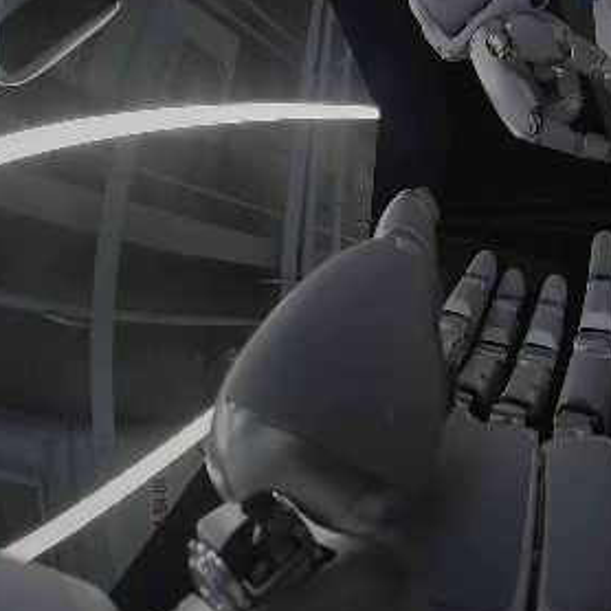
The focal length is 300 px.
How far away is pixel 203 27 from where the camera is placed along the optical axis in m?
2.07

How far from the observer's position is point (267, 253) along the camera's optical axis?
2.21 m

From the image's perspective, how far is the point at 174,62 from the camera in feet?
6.60

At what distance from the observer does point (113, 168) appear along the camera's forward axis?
169.5 centimetres

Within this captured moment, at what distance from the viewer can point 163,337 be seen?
257.3 centimetres

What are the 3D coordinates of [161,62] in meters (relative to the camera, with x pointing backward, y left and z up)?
(-1.961, 1.241, 1.431)

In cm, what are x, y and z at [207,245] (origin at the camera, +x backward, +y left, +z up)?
(-203.5, 68.0, 30.7)

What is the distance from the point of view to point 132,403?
2463 mm

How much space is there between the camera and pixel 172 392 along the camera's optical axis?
263.8cm

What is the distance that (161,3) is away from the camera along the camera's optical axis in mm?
1816

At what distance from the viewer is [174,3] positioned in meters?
1.87
